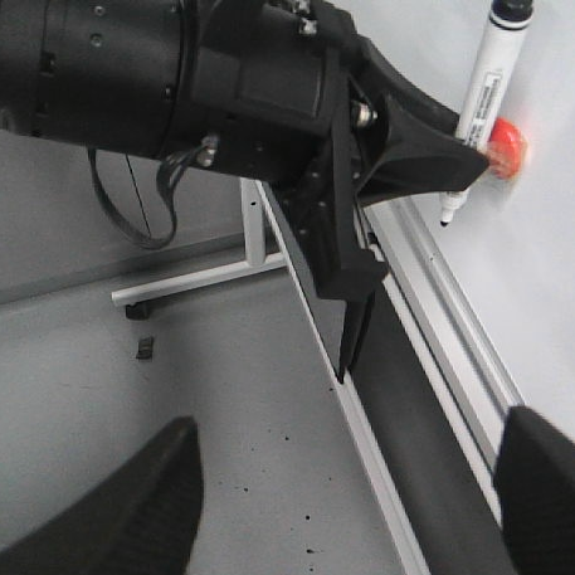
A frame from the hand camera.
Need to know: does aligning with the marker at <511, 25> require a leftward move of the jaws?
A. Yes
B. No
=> B
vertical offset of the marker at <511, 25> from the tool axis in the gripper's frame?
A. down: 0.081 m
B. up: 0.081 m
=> B
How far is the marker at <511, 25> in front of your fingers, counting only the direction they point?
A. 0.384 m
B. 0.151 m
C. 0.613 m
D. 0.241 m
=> B
